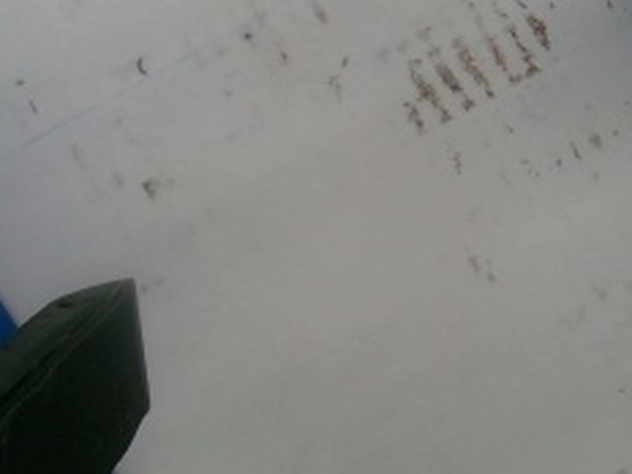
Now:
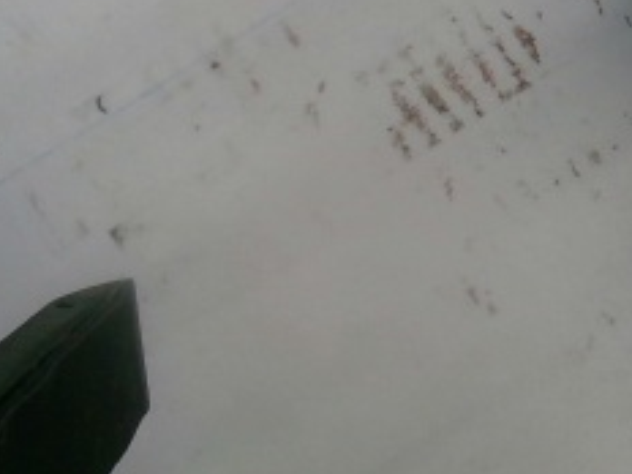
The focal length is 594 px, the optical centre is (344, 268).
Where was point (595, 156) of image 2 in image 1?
[596, 140]
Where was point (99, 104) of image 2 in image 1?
[139, 66]
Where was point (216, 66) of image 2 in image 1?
[249, 37]
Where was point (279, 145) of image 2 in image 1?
[302, 114]
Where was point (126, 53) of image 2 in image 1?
[167, 20]
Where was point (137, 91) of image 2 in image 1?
[175, 56]
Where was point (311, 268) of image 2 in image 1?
[326, 229]
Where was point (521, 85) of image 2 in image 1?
[531, 70]
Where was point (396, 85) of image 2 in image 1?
[414, 64]
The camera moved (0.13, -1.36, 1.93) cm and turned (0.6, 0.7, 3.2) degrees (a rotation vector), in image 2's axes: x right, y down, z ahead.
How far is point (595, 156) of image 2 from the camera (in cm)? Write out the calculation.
Match in image 1: (596, 140)
Lens distortion: small
Without the rotation = (596, 140) rotated by (-0.6, -0.7, -3.2) degrees = (580, 134)
Shift in y = 134 - 156 = -22 px
Pixels from centre = 134 - 268 = -134 px
Depth = (focal length * move down - pixels from centre * move ahead) / shift = (594 * (-1.36) - (-134) * 1.93) / (-22) = (-807.84 - (-258.62)) / (-22) = -549.22 / (-22) = 25.0 cm
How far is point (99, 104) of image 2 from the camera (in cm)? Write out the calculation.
Match in image 1: (139, 66)
Lens distortion: small
Without the rotation = (139, 66) rotated by (-0.6, -0.7, -3.2) degrees = (121, 84)
Shift in x = 121 - 99 = 22 px
Pixels from centre = 121 - 344 = -223 px
Depth = (focal length * move right - pixels from centre * move ahead) / shift = (594 * 0.13 - (-223) * 1.93) / 22 = (77.22 - (-430.39)) / 22 = 507.61 / 22 = 23.1 cm
